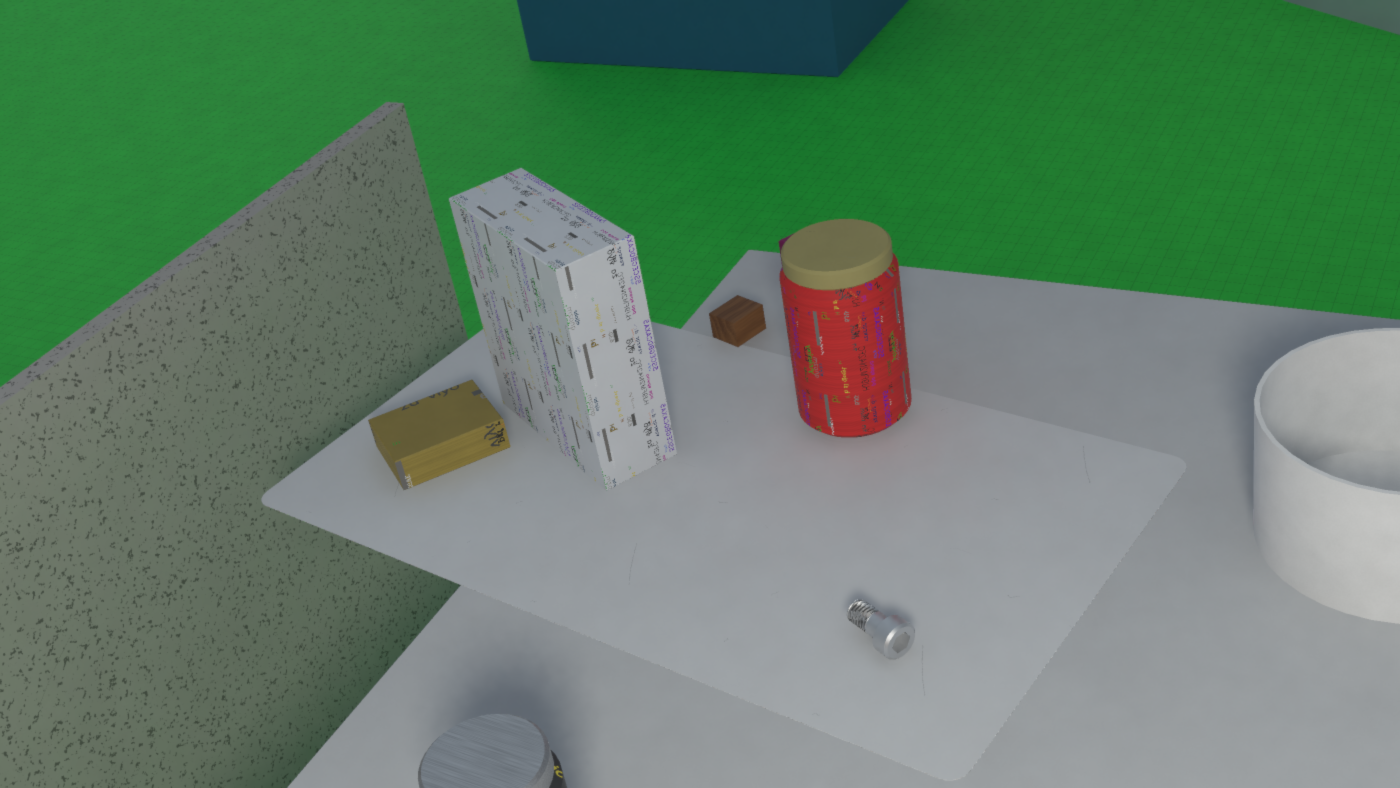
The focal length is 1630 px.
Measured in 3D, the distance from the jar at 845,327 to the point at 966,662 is 10.1 inches.
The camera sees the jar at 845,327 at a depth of 43.6 inches.
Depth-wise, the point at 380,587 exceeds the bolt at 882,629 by 24.8 inches.
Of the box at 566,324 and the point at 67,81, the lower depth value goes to the box at 566,324.
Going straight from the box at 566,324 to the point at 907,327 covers 12.5 inches.
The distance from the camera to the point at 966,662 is 37.9 inches.
